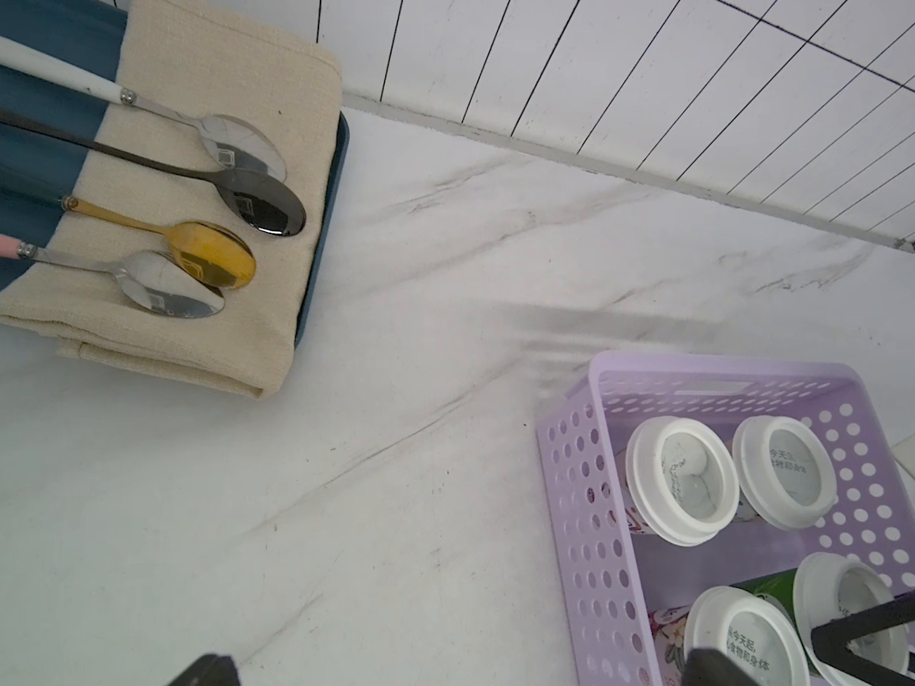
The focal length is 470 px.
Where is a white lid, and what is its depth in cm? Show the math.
Pixel: (734, 623)
Opposite edges: (690, 610), (808, 674)
Apparent span = √((808 − 690)² + (674 − 610)²) = 134 px
Physical span ≈ 6.9 cm
Distance = focal length × physical span / apparent span = 470 × 6.9 / 134 = 24.2 cm
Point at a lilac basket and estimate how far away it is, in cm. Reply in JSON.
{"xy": [627, 573], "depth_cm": 24.2}
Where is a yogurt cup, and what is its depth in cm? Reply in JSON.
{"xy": [683, 465], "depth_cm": 29.2}
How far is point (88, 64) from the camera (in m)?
0.31
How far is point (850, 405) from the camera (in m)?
0.36
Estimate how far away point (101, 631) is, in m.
0.22
